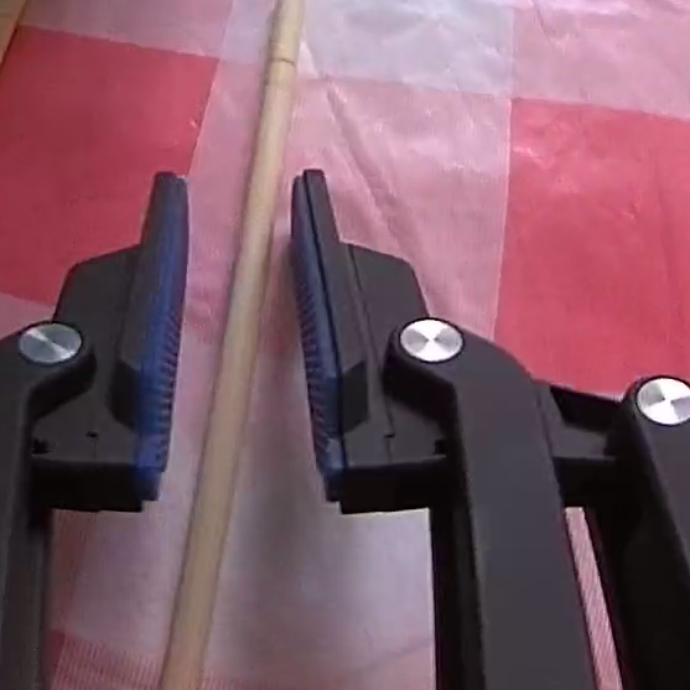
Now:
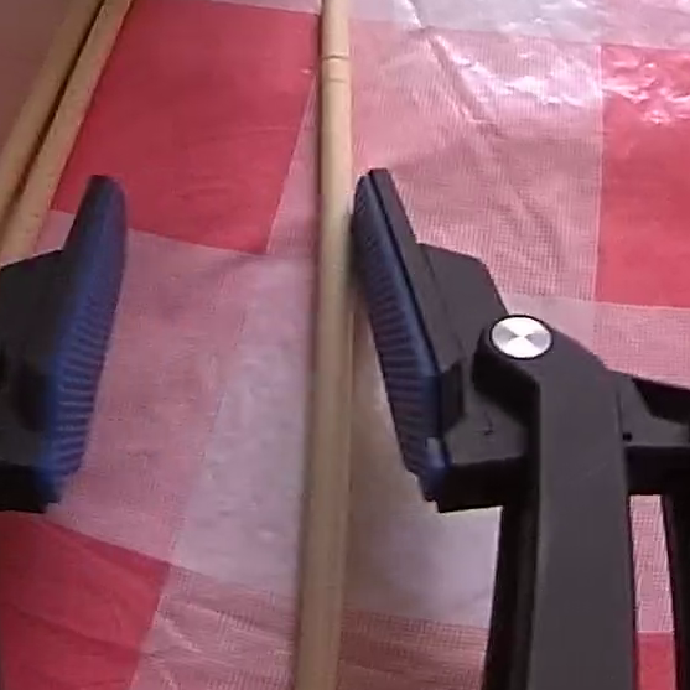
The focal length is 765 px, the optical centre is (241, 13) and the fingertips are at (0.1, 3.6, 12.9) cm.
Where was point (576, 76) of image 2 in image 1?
[483, 137]
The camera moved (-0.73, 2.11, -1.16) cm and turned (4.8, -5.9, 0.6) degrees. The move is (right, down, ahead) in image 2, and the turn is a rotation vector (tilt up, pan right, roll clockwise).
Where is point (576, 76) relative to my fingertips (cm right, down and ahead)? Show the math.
Same point in image 1: (483, 137)
Lens distortion: significant, but it mostly cancels in the depth
With the camera's turn undone = (483, 137) rotated by (-4.8, 5.9, -0.6) degrees = (580, 207)
Disparity in y = 207 − 76 = 131 px
Pixels from centre = 207 − 13 = 194 px
Depth = (focal length × move down − pixels from centre × move ahead) ÷ disparity = (765 × 2.11 − 194 × (-1.16)) ÷ 131 = (1614.15 − (-225.04)) ÷ 131 = 1839.19 ÷ 131 = 14.0 cm
Right of the camera ≈ 6.6 cm
Down from the camera ≈ 1.2 cm
Offset = (right, down, depth) − fingertips = (6.6, 1.2, 14.0) − (0.1, 3.6, 12.9) = (6.5, -2.4, 1.1) cm
Would closing now pinch that exact spot? no
